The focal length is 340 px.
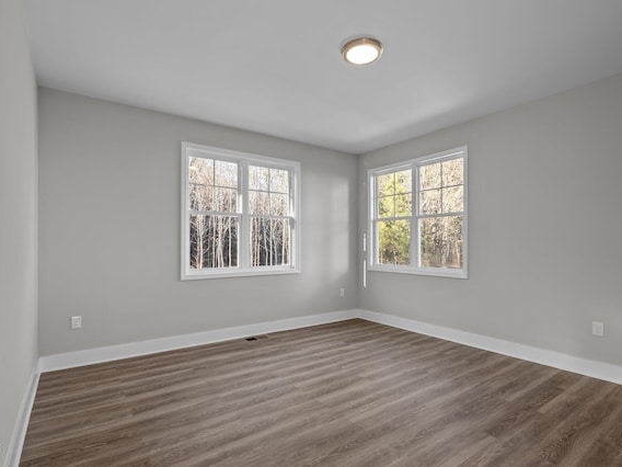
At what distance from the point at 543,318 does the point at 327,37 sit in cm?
339

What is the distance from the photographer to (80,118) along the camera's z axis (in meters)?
3.48

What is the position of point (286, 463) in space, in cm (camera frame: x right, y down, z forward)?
(-14, 127, 191)

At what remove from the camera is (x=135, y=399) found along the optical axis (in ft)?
8.83

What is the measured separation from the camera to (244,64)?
115 inches

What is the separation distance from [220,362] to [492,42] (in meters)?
3.70

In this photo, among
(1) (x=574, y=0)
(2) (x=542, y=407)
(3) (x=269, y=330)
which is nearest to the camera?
(1) (x=574, y=0)

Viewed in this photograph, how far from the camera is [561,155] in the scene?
3441 mm

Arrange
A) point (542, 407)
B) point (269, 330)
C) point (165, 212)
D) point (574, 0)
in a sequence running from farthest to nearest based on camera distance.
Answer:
point (269, 330) > point (165, 212) > point (542, 407) > point (574, 0)

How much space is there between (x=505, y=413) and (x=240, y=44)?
11.0 ft

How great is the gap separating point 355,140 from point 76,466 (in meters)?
4.53

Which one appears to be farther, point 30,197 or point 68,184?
point 68,184

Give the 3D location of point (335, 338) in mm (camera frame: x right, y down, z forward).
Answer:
(319, 1347, 4432)

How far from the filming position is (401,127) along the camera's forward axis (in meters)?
4.46

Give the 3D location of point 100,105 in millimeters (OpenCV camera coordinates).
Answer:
(-2190, -1325, 3588)

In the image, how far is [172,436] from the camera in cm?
217

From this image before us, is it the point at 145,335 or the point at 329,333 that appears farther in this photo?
the point at 329,333

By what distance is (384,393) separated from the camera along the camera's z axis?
2808mm

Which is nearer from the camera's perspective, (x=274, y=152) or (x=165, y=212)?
(x=165, y=212)

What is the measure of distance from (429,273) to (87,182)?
4158 millimetres

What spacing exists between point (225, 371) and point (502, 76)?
373 cm

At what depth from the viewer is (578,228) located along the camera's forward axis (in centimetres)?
331

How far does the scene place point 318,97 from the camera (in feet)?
11.7
